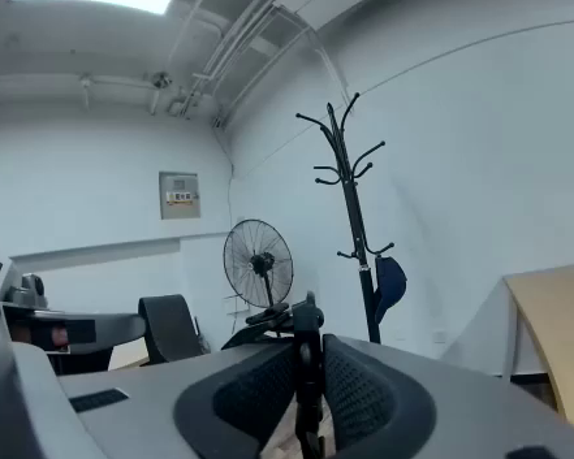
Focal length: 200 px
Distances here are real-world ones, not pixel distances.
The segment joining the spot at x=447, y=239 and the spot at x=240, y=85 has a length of 9.4 ft.
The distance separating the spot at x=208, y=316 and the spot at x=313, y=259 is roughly 5.1 ft.
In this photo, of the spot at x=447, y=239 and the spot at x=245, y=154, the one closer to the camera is the spot at x=447, y=239.
